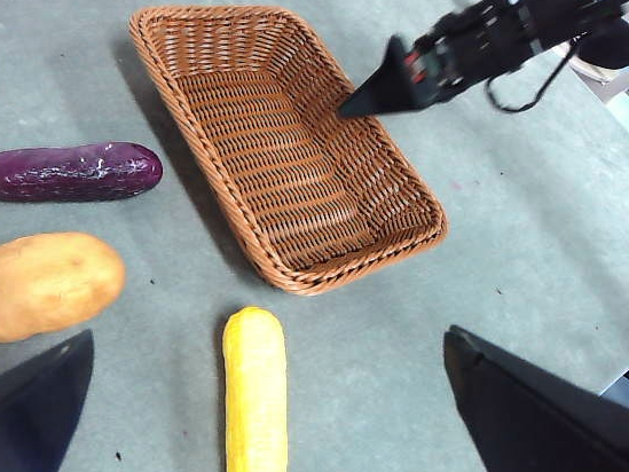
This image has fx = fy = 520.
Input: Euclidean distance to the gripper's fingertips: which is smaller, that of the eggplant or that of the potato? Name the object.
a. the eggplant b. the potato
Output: b.
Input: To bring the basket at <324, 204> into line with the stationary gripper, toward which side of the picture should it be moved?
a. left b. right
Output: a.
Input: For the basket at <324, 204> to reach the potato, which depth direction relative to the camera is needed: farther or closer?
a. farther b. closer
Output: b.
